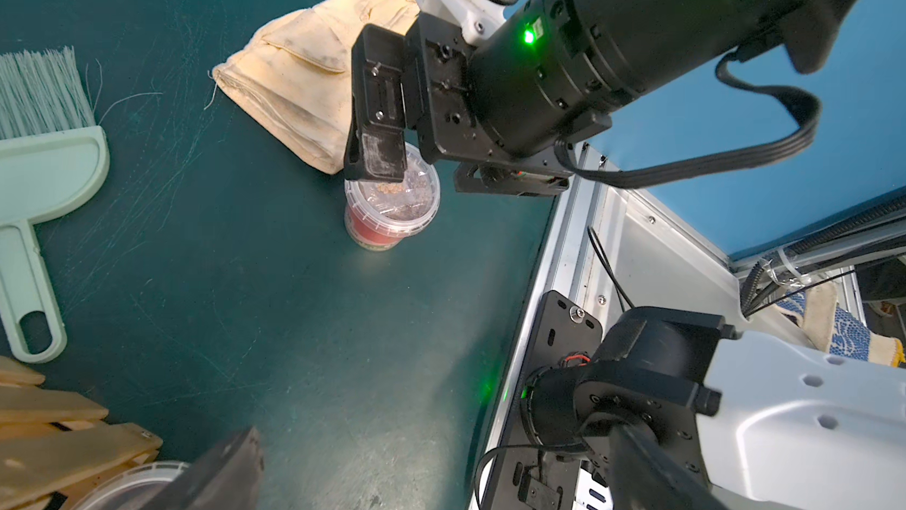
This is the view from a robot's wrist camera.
Q: How far is the beige woven cloth at (286, 76) laterally from where the fingertips are?
[A] 12.5 cm to the left
[B] 12.5 cm to the right
A: [A] 12.5 cm to the left
Q: relative position of the mint-green plastic brush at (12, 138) wrt fingertips in gripper coords
[A] 26.3 cm to the left, then 3.3 cm up, then 16.6 cm forward
[B] 26.3 cm to the right, then 3.3 cm up, then 16.6 cm forward
[C] 26.3 cm to the left, then 3.3 cm down, then 16.6 cm forward
[D] 26.3 cm to the right, then 3.3 cm down, then 16.6 cm forward
A: [A] 26.3 cm to the left, then 3.3 cm up, then 16.6 cm forward
